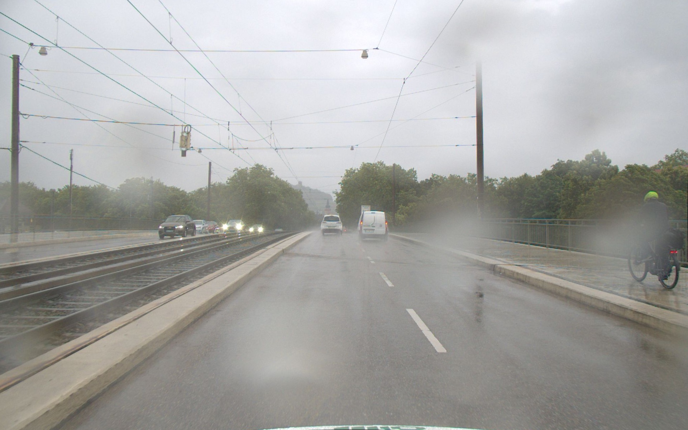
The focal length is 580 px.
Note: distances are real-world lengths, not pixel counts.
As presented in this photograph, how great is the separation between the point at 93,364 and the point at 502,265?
41.2 feet

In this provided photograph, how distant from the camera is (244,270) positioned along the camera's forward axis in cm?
1382

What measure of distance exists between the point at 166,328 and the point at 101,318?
5.48ft

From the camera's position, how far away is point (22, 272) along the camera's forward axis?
47.8 feet

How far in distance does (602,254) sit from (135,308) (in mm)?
16597

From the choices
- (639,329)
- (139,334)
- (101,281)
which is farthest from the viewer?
(101,281)

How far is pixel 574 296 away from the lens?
11004 mm

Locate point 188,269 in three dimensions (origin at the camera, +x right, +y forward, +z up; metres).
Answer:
(-4.37, 15.68, -1.49)

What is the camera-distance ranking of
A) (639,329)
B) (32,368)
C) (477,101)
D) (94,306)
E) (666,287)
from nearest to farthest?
(32,368) < (639,329) < (94,306) < (666,287) < (477,101)

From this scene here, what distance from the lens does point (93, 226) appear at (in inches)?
1924

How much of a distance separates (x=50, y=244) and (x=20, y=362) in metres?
29.6

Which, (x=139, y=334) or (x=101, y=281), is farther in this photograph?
(x=101, y=281)

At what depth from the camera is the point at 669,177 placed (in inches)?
2661

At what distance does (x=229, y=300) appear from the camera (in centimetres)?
1032

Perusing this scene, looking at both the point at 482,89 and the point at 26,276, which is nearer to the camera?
the point at 26,276

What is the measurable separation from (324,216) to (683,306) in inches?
1557

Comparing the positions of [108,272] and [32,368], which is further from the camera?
[108,272]

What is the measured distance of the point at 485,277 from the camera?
14.4 m

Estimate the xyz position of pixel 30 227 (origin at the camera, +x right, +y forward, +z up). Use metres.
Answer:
(-21.26, 38.50, -1.04)

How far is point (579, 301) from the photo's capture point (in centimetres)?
1082

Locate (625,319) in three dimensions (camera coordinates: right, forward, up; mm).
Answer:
(4263, 8947, -1590)

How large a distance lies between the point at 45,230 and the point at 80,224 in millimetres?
5501

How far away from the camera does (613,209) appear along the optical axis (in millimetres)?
59515
